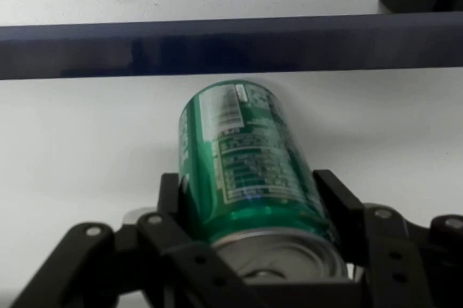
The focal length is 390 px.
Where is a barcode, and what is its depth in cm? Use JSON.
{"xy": [219, 104], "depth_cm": 17.3}
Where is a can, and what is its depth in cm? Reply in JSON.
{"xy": [254, 213], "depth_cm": 12.3}
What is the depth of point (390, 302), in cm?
7.8
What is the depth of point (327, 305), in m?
0.086
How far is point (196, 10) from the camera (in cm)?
85.7
